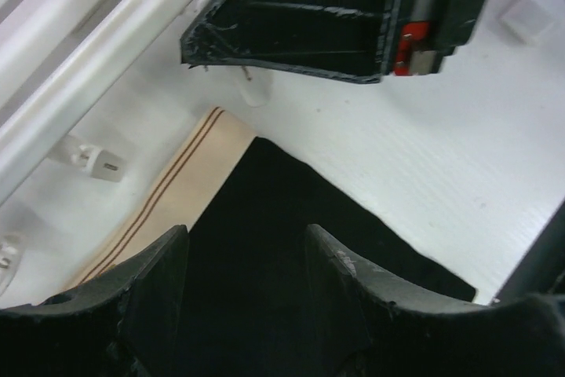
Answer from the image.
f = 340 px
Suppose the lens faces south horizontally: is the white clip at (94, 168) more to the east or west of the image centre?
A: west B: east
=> B
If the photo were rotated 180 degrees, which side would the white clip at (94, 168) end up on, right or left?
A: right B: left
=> A
